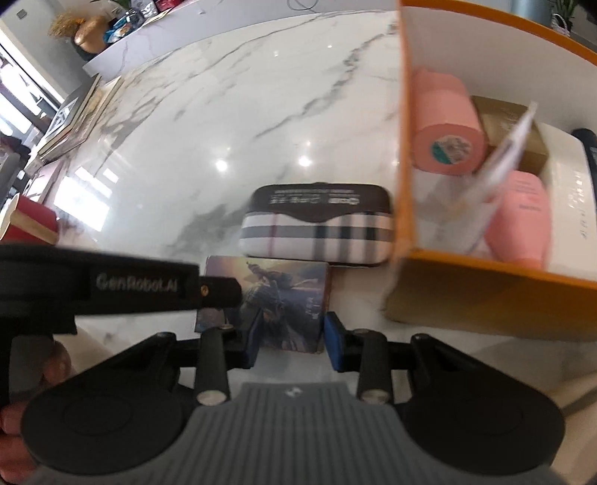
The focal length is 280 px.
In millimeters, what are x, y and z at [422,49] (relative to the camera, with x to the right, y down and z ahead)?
(102, -162, 163)

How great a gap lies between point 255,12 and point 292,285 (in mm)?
1808

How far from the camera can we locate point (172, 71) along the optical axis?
1.304ft

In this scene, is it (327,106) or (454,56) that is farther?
(327,106)

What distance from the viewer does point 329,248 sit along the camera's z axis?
165 millimetres

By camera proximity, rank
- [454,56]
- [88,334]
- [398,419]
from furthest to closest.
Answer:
[88,334]
[454,56]
[398,419]

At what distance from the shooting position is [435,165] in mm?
172

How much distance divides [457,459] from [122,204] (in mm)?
350

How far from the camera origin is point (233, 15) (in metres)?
1.233

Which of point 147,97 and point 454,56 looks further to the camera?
point 147,97

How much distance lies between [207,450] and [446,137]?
18.8cm

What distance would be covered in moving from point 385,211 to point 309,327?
0.086 metres

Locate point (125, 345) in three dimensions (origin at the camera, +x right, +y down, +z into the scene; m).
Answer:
(-0.154, 0.086, 0.211)

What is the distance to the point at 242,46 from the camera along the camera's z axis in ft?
1.173

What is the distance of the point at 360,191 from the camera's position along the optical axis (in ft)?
0.582

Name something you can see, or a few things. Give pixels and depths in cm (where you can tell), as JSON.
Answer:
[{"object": "pink bottle", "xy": [522, 220], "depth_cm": 12.3}, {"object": "red box", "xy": [29, 223]}, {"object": "pink roll", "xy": [443, 123], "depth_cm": 14.4}, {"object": "gold box", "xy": [509, 123], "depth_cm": 14.0}, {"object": "orange box", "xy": [485, 283]}]

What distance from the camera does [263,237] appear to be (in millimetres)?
179

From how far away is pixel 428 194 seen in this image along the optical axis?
0.183m
